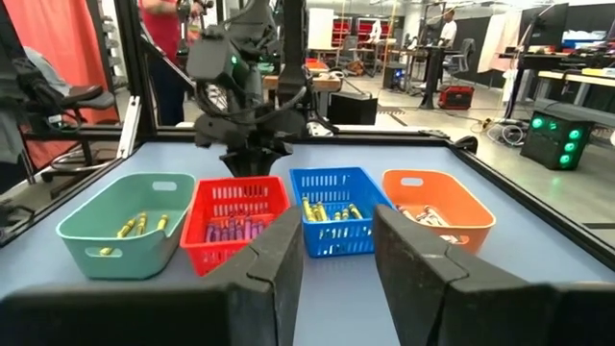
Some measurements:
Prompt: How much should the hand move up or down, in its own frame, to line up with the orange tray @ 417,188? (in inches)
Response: The up/down offset of the orange tray @ 417,188 from the tool axis, in the end effector's frame, is 5.2 in down.

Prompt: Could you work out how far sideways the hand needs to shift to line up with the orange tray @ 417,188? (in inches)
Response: The left/right displacement of the orange tray @ 417,188 relative to the tool tip is 6.1 in to the right.

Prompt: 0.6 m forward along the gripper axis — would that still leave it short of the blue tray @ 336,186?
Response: No.

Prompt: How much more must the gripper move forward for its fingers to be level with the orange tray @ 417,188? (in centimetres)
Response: The axial distance from the jaws to the orange tray @ 417,188 is 34.0 cm.

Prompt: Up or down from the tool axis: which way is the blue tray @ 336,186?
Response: In the gripper's own frame, pointing straight at the blue tray @ 336,186 requires the gripper to move down.

